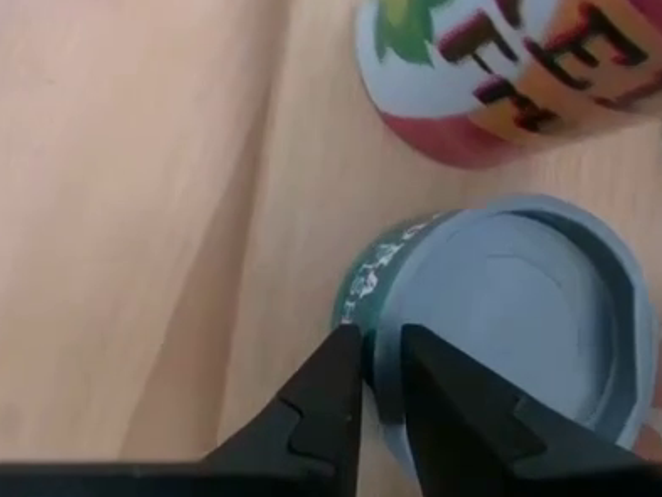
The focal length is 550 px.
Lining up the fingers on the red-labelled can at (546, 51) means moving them 2.3 centimeters to the right and 5.8 centimeters up.
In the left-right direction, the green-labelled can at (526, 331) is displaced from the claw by 3.7 centimeters to the right.
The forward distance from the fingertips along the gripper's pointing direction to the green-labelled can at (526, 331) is 1.8 centimeters.
